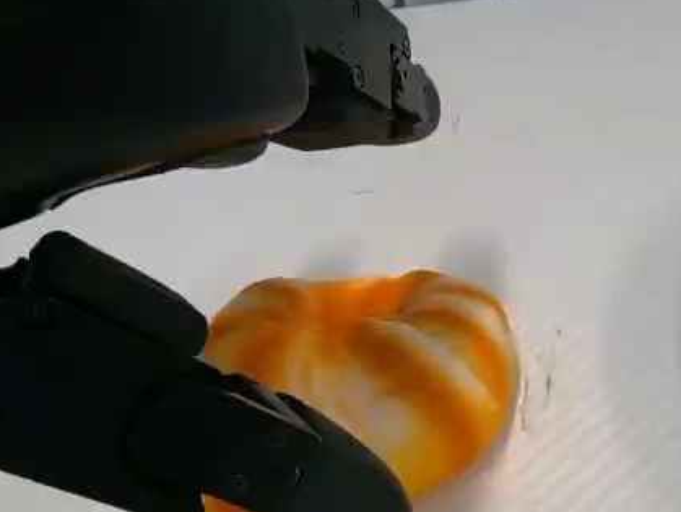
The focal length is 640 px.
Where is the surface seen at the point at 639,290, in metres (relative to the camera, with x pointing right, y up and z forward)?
(0.099, -0.012, 0.215)

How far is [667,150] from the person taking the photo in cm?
26.2

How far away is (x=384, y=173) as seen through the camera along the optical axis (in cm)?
31.6

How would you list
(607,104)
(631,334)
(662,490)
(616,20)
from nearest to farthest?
(662,490) → (631,334) → (607,104) → (616,20)

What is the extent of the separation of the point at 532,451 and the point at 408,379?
0.047 meters

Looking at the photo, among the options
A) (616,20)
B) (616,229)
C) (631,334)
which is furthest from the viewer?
(616,20)

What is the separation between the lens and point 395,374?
6.65 inches

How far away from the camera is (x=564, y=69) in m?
0.331

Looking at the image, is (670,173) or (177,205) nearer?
(670,173)

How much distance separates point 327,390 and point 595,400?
0.082m

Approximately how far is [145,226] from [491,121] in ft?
0.628

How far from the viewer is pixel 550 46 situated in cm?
35.3

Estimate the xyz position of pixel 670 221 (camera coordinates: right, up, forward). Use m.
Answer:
(0.118, 0.012, 0.234)

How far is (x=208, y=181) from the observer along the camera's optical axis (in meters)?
0.368

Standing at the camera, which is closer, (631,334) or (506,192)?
(631,334)

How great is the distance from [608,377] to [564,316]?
0.029m

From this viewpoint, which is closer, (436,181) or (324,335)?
(324,335)

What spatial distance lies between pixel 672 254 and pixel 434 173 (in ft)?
0.370

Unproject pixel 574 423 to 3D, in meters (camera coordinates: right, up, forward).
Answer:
(0.068, -0.049, 0.187)

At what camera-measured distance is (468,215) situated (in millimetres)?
273

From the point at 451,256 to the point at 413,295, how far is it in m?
0.061

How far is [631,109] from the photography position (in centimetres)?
28.9

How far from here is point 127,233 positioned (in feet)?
1.155
